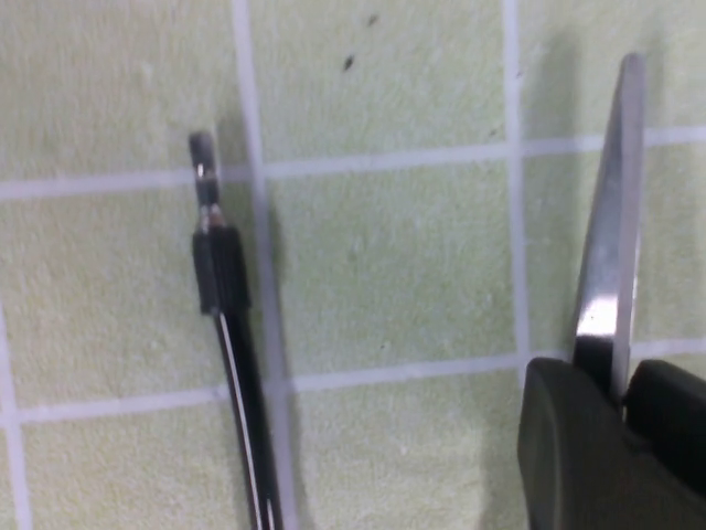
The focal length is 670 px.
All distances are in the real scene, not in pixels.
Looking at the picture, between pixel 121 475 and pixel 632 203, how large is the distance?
11.0 centimetres

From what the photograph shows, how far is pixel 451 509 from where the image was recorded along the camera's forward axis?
0.135 meters

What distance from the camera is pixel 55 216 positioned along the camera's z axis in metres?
0.123

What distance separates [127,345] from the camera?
0.126 m

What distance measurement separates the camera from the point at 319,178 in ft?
0.416

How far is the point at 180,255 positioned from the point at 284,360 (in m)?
0.028

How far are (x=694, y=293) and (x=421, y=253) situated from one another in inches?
2.20

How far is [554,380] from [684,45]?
2.93 inches

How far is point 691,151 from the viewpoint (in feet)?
0.435

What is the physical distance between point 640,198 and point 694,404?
0.049 m

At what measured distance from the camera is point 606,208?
0.128 metres

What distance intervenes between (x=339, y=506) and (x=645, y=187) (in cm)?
8.7

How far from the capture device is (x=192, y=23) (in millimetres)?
122

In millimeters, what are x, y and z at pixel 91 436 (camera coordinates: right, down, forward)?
(-49, 30, 127)

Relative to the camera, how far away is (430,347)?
13.2cm

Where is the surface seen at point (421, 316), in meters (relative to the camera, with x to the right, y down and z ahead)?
(0.014, 0.007, 0.131)

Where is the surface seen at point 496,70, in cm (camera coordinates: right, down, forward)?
(2.8, -4.0, 12.8)

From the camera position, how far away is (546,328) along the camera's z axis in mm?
133
